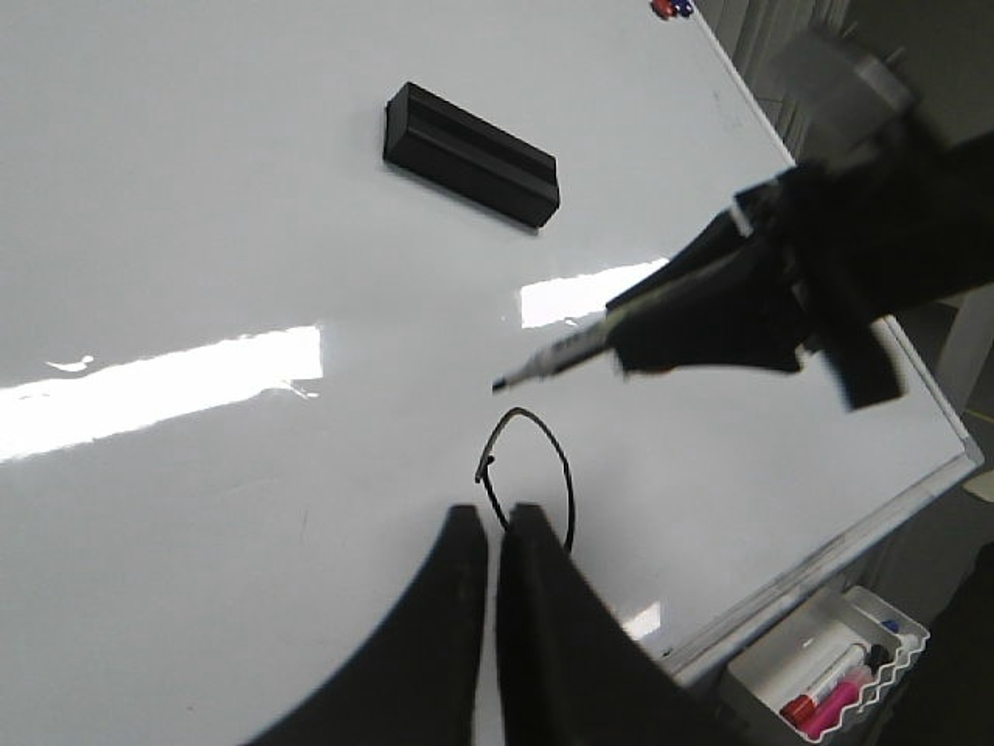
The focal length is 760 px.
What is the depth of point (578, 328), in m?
0.50
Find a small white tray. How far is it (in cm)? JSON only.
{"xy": [822, 675], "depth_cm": 65.8}
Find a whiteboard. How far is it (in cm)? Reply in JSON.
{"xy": [187, 233], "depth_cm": 36.1}
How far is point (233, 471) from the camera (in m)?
0.32
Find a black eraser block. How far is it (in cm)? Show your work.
Pixel: (471, 151)
Edge pixels: (385, 115), (560, 203)
Size in the image = √((560 − 385)² + (203 − 115)²) = 196 px
True size ≈ 12.6 cm
Depth = focal length × true size / size in the image = 760 × 12.6 / 196 = 48.9 cm
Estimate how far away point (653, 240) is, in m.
0.61
